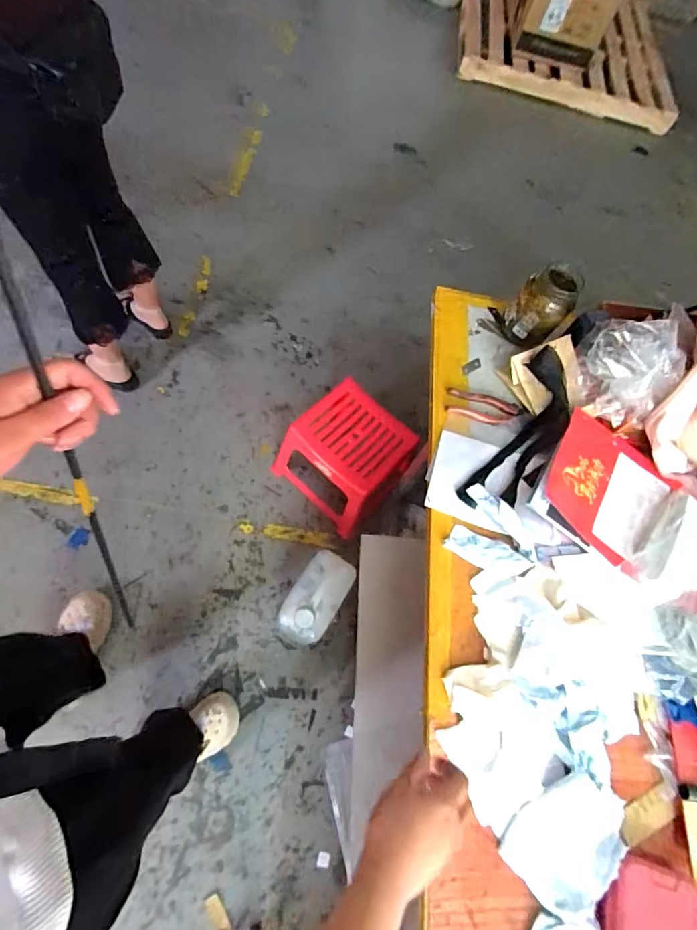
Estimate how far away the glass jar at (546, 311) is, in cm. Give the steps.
Edges: (571, 271), (510, 340)
Real size ≈ 15.4 cm
Apparent size = √((571 − 510)² + (340 − 271)²) = 92 px
Focal length ≈ 460 px
Depth = focal length × real size ÷ apparent size = 460 × 15.4 ÷ 92 = 77.0 cm
